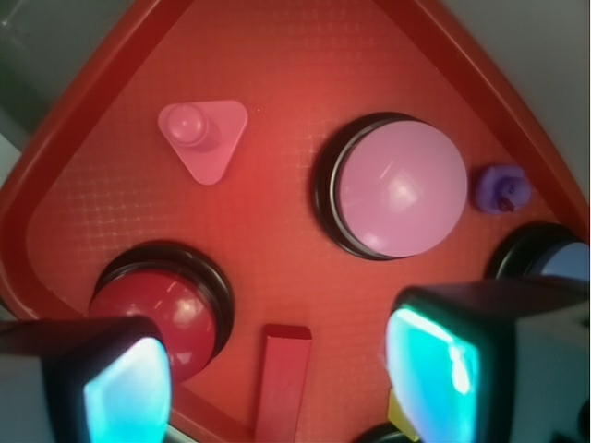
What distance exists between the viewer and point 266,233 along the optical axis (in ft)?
0.596

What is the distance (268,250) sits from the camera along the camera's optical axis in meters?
0.184

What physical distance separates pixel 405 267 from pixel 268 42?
0.157m

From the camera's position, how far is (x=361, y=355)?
0.663 feet

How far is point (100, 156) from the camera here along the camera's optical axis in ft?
0.544

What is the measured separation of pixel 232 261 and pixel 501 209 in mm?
165

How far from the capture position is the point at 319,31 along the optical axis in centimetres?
16.4

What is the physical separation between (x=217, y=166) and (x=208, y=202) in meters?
0.024

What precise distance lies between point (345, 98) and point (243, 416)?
21.5 centimetres

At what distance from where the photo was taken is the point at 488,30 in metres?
0.171

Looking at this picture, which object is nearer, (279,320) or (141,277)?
(141,277)

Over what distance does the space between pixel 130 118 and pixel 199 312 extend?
0.112m

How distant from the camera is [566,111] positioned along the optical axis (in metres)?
0.184

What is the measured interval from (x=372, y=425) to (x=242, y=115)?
0.751 feet

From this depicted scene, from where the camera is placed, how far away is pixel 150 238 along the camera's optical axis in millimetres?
176

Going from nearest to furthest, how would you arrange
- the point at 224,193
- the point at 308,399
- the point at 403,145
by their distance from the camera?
1. the point at 403,145
2. the point at 224,193
3. the point at 308,399

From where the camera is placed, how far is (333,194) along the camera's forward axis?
15.8 centimetres

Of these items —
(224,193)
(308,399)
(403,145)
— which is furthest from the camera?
(308,399)

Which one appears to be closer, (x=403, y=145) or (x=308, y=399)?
(x=403, y=145)

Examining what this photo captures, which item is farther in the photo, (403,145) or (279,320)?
(279,320)

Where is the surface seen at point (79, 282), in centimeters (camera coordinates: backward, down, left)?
(-17.7, 3.4, 12.1)

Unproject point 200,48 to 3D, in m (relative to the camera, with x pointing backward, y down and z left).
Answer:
(-0.161, -0.096, 0.043)

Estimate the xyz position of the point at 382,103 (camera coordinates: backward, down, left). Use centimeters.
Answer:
(-17.4, -7.1, -5.9)
